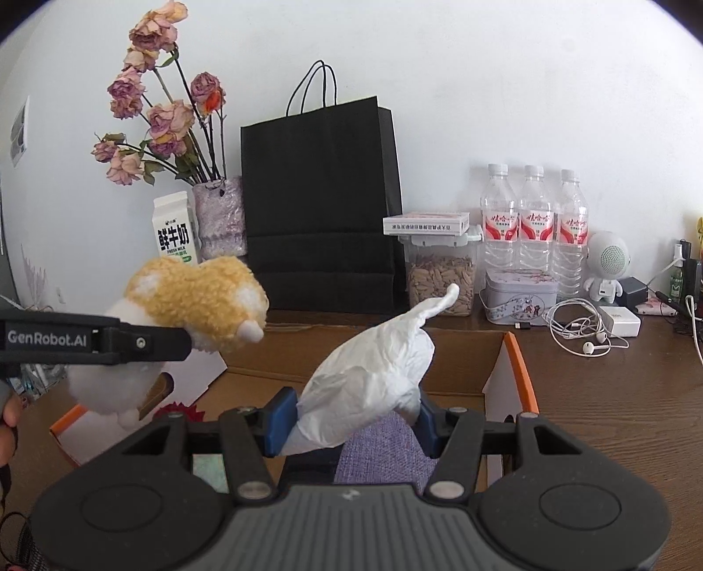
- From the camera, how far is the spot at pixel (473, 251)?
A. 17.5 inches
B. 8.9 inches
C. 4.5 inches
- A.
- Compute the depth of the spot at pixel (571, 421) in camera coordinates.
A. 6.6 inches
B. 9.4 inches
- B.
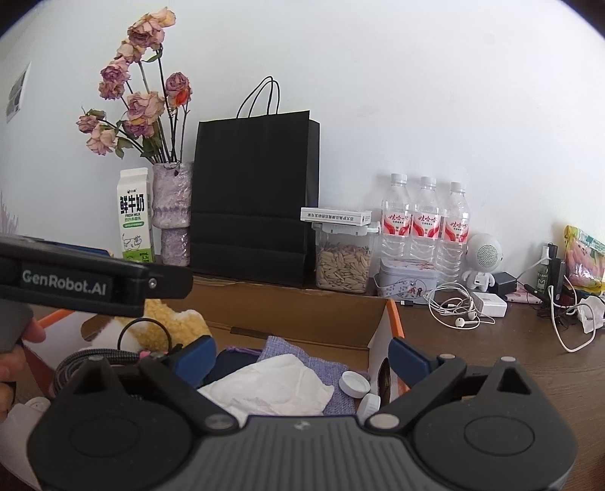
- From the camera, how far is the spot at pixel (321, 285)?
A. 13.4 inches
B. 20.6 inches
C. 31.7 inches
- B.
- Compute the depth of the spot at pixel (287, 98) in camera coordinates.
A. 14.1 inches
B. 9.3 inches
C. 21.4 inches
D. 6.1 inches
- C.
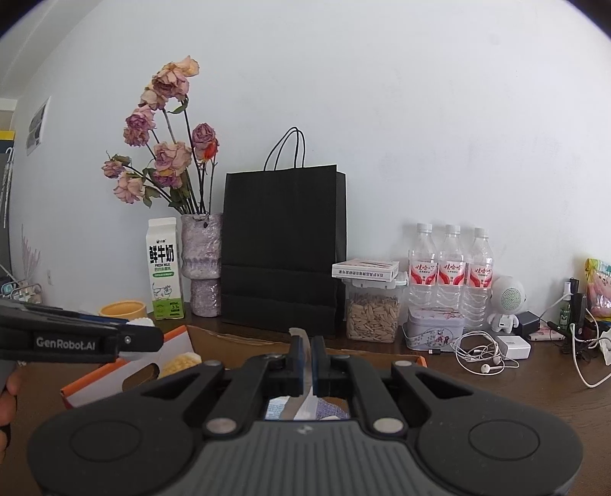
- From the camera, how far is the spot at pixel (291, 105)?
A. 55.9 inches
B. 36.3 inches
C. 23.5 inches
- C.
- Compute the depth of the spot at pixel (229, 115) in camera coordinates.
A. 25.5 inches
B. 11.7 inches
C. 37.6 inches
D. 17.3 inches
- A.
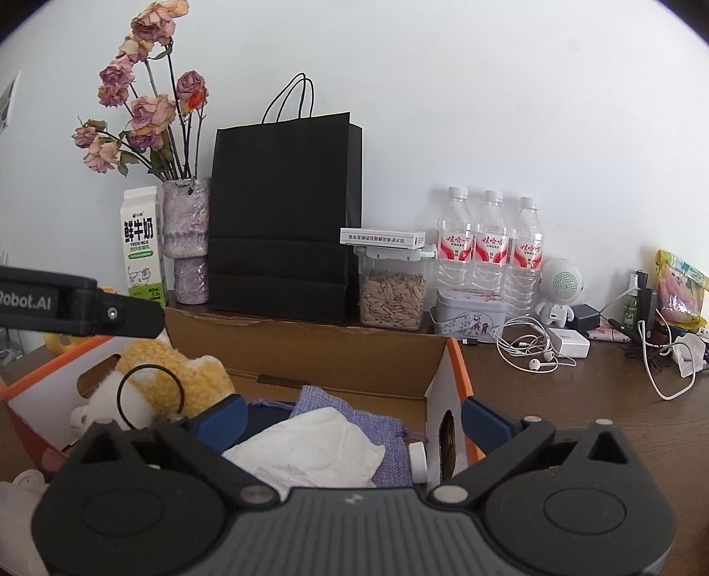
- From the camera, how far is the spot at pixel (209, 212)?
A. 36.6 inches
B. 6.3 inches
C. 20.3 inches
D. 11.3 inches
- C.
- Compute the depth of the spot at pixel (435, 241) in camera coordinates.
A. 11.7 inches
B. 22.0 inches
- B.
